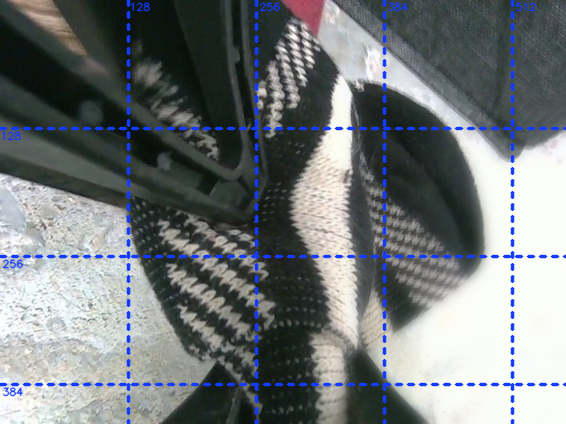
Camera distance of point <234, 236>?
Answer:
2.7 inches.
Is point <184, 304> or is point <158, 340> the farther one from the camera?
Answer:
Point <158, 340> is further away.
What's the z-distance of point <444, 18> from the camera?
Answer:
Maybe 6.0 inches.
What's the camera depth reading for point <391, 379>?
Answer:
Close to 4.4 inches.
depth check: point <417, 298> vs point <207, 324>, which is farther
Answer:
Point <417, 298>.
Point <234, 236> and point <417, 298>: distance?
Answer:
My estimate is 2.8 inches.
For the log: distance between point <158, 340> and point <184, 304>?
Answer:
About 1.4 inches apart.
